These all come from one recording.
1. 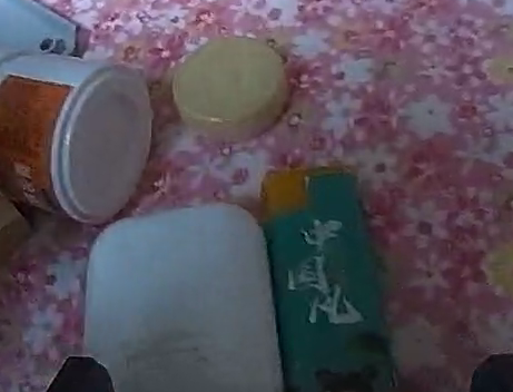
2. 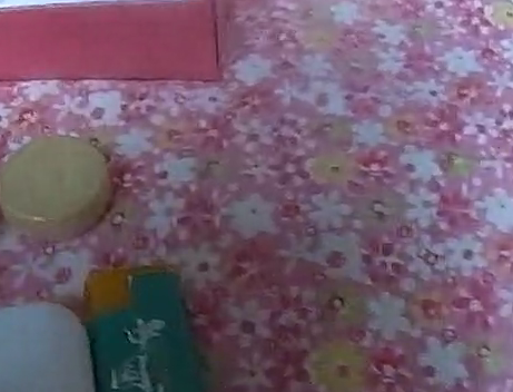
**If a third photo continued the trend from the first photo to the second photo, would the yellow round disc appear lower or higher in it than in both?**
lower

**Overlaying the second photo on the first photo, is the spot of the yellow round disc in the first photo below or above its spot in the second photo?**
above

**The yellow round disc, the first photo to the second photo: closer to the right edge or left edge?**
left edge

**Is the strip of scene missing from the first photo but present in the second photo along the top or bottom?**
top

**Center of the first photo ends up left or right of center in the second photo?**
left

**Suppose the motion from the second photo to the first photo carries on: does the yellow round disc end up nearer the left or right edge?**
right

